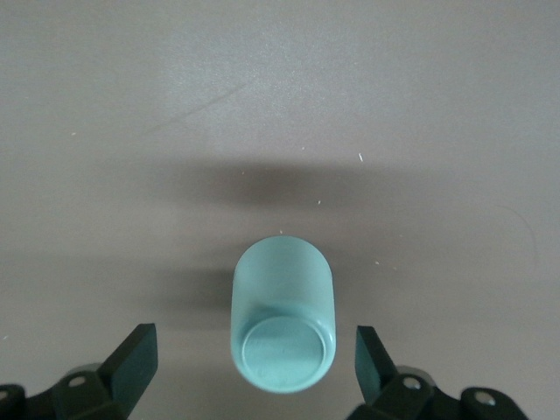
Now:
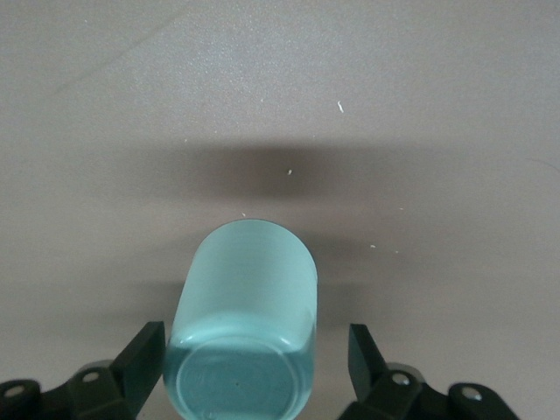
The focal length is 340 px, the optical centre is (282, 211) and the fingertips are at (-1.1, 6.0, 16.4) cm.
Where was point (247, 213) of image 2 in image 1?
[283, 230]
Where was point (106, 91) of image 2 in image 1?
[188, 133]
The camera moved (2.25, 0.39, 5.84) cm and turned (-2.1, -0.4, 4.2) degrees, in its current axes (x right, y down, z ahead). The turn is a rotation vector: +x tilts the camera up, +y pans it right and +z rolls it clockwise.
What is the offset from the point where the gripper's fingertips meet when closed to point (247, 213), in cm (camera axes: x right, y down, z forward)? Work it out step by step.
Match in image 1: (283, 230)
Lens distortion: small
Without the rotation = (283, 230) rotated by (2.1, 0.4, -4.2) degrees = (286, 217)
Parallax in x = 286 − 247 = 39 px
Pixels from centre = 286 − 282 = 4 px
Depth = (focal length × move right − pixels from centre × move ahead) / parallax = (340 × 2.25 − 4 × 5.84) / 39 = (765 − 23.36) / 39 = 741.64 / 39 = 19.0 cm
Right of the camera = (x − centre x) × depth / focal length = (247 − 282) × 19.0 / 340 = -2.0 cm
Down from the camera = (y − centre y) × depth / focal length = (213 − 211) × 19.0 / 340 = 0.1 cm
From the fingertips = (right, down, depth) − fingertips = (-2.0, 0.1, 19.0) − (-1.1, 6.0, 16.4) = (-0.9, -5.9, 2.6) cm
Would the fingertips close on that exact spot? no
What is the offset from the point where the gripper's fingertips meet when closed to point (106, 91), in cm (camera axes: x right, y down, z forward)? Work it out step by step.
Match in image 1: (188, 133)
Lens distortion: small
Without the rotation = (188, 133) rotated by (2.1, 0.4, -4.2) degrees = (184, 127)
Parallax in x = 184 − 106 = 78 px
Pixels from centre = 184 − 282 = -98 px
Depth = (focal length × move right − pixels from centre × move ahead) / parallax = (340 × 2.25 − (-98) × 5.84) / 78 = (765 − (-572.32)) / 78 = 1337.32 / 78 = 17.1 cm
Right of the camera = (x − centre x) × depth / focal length = (106 − 282) × 17.1 / 340 = -8.9 cm
Down from the camera = (y − centre y) × depth / focal length = (91 − 211) × 17.1 / 340 = -6.0 cm
From the fingertips = (right, down, depth) − fingertips = (-8.9, -6.0, 17.1) − (-1.1, 6.0, 16.4) = (-7.8, -12.0, 0.7) cm
Would the fingertips close on that exact spot? no
